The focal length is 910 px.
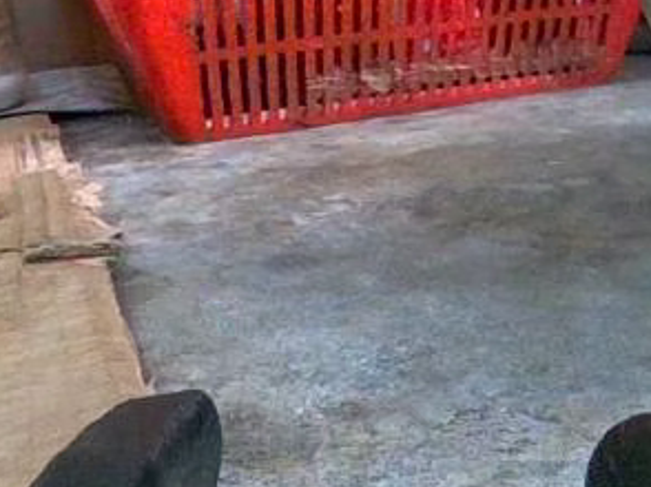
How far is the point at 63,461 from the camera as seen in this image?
8.4cm

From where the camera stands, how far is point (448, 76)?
0.46 meters

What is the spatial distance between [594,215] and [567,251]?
0.03 meters

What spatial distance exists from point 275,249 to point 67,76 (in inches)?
13.59

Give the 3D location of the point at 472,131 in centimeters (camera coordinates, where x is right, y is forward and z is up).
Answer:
(6.4, 39.8, 4.8)

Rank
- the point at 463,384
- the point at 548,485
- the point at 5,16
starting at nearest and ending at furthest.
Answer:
the point at 548,485
the point at 463,384
the point at 5,16

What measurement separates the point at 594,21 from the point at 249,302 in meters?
0.31

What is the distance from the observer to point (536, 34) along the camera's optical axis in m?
0.46

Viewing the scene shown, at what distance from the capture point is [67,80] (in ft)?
1.85

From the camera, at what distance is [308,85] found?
0.43 m

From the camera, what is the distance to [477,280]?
0.763 ft

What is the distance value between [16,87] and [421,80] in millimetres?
230

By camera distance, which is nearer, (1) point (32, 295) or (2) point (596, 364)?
(2) point (596, 364)

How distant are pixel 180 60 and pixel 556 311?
0.807 ft

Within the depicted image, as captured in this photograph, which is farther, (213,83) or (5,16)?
(5,16)

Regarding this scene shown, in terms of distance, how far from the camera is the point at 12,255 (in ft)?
0.85

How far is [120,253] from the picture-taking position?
0.28 metres

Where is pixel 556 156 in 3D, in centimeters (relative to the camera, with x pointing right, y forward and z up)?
(8.8, 34.8, 3.3)

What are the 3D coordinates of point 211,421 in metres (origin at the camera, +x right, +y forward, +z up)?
(-0.014, 0.108, -0.022)

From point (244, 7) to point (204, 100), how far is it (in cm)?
4.5

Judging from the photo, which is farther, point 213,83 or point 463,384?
point 213,83

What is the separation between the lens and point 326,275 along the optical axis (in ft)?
0.80

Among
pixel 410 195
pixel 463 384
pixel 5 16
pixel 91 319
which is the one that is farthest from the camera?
pixel 5 16
